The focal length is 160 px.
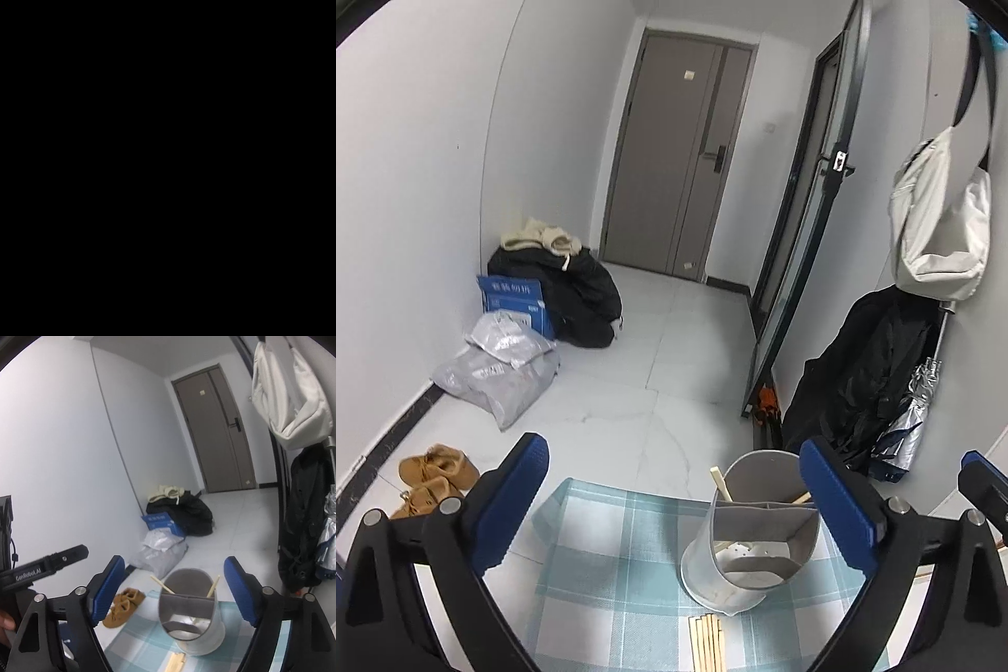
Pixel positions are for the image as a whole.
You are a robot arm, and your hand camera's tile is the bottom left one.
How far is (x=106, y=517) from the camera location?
45.52 inches

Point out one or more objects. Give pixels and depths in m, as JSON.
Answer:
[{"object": "grey metal utensil holder", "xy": [191, 610], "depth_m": 0.246}]

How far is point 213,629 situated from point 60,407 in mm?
1438

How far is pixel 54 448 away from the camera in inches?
32.63

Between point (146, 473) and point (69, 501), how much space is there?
0.84 m

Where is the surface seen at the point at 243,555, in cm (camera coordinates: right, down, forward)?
(55.3, 37.4, 103.0)

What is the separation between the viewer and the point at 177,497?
1.40 meters

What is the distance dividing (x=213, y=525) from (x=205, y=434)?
4.824 ft

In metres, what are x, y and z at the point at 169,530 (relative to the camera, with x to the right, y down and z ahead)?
(0.015, 0.237, 1.404)

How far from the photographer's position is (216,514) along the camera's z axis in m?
1.82

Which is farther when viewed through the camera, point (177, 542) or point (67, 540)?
point (177, 542)

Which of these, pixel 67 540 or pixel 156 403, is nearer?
pixel 67 540

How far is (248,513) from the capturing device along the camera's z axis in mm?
1594

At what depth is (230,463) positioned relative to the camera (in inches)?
89.13

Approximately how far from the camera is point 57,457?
2.795 ft

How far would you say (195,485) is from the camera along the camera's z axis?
2536mm

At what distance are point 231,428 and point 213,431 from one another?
0.29m

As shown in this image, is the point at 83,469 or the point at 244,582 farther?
the point at 83,469
